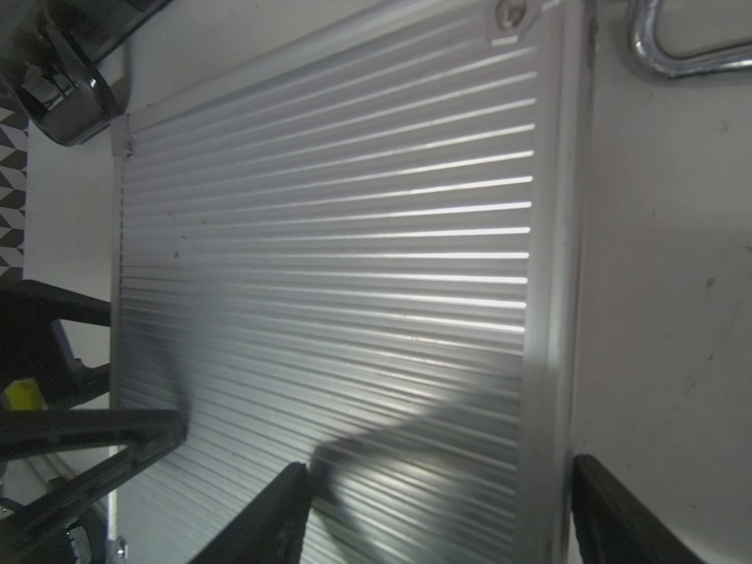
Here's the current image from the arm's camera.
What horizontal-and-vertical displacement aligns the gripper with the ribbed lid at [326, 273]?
The horizontal and vertical correction to target the ribbed lid at [326, 273] is 2.9 cm left and 4.9 cm up.
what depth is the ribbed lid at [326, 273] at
Seen from the camera, the ribbed lid at [326, 273] lies at a depth of 9.6 cm.
